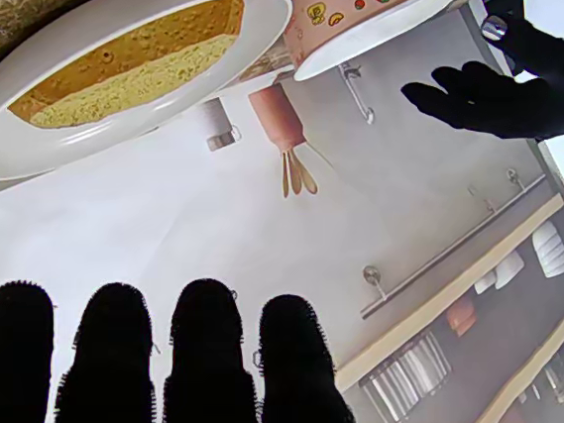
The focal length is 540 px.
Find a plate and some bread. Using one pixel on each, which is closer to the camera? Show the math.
Plate: at (131, 8), depth ≈ 27.4 cm
Bread: at (127, 72), depth ≈ 34.3 cm
Depths: 27.4 < 34.3
Closer: plate
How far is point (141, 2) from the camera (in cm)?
27.5
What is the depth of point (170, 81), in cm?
40.3
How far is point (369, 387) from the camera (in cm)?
83.6
